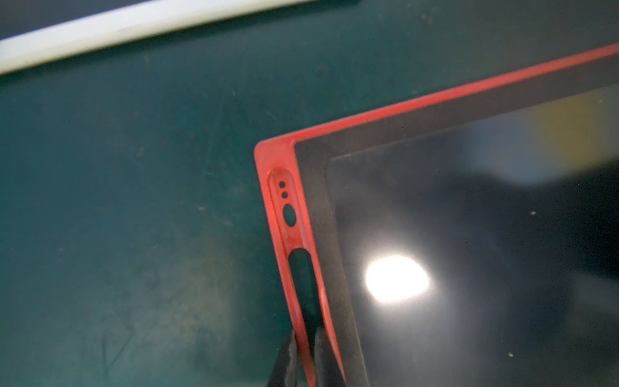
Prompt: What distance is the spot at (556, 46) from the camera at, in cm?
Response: 7.7 cm

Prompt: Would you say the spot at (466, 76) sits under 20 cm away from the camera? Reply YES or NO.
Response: YES

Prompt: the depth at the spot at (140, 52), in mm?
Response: 80 mm

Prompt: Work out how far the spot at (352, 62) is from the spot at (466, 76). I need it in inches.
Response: 1.6 in

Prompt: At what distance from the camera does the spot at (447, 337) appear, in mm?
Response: 91 mm

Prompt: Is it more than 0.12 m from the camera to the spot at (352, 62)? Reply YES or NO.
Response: NO

